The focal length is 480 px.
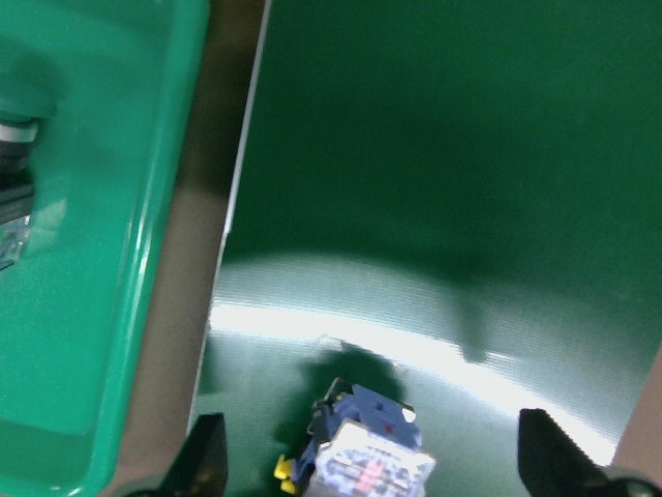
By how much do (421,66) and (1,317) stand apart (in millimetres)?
217

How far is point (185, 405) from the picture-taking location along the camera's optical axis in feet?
0.793

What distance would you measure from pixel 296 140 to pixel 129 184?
10.2 centimetres

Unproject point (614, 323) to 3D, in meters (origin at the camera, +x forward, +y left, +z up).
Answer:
(0.159, -0.093, -0.025)

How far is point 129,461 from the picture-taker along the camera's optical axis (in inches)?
9.78

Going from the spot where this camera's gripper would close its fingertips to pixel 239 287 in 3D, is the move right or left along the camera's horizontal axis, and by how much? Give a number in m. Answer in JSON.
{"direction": "left", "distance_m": 0.042}

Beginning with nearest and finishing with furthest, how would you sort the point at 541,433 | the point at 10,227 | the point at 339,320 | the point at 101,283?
the point at 541,433, the point at 339,320, the point at 10,227, the point at 101,283

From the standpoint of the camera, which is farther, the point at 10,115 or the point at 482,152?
the point at 10,115

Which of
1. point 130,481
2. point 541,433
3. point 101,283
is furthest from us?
point 130,481

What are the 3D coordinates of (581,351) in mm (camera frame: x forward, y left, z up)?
(161, -83, -35)

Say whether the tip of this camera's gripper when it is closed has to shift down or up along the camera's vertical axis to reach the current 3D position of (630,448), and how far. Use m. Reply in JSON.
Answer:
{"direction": "down", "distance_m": 0.050}

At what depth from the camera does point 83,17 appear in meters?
0.192

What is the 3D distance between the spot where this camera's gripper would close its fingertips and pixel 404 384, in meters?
0.017

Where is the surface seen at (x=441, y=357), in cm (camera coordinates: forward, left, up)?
(16.2, -3.6, -3.7)

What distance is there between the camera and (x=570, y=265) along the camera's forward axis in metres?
0.154

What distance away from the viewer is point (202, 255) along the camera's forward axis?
22.3 cm

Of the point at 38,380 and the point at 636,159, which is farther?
the point at 38,380

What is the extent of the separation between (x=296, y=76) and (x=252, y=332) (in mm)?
82

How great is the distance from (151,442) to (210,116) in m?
0.166

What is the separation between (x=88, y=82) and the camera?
7.81 inches

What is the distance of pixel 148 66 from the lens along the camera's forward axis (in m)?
0.197

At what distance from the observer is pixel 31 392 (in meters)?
0.235

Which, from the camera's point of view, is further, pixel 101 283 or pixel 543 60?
pixel 101 283

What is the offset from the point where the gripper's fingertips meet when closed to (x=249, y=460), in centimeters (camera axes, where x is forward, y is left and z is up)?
(1.1, 4.1, -1.7)

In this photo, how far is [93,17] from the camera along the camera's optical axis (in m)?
0.191

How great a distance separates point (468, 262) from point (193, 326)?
0.139 meters
